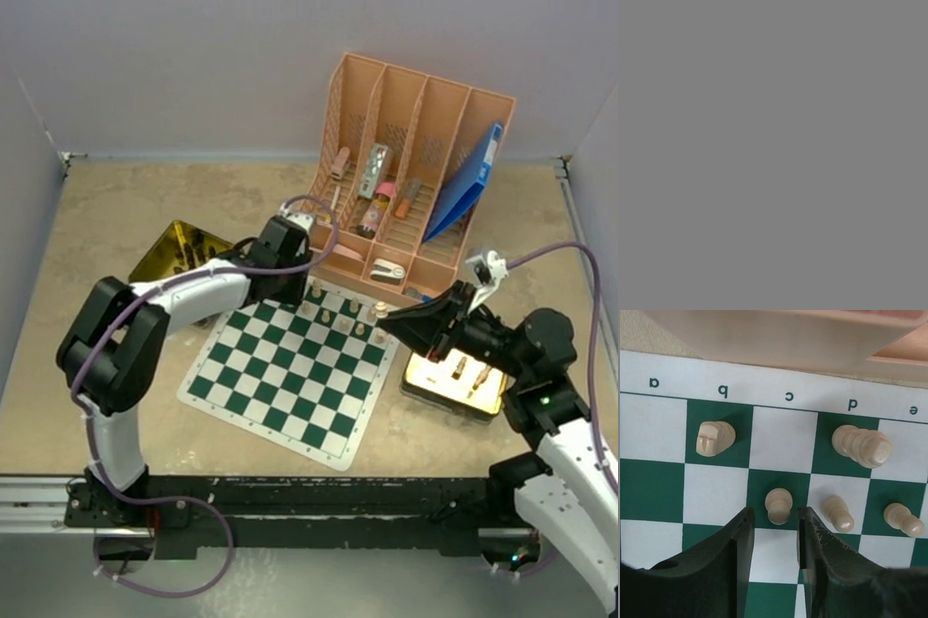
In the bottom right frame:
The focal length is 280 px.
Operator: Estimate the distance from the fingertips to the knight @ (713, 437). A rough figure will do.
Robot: 5 cm
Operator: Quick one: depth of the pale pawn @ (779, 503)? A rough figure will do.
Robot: 15 cm
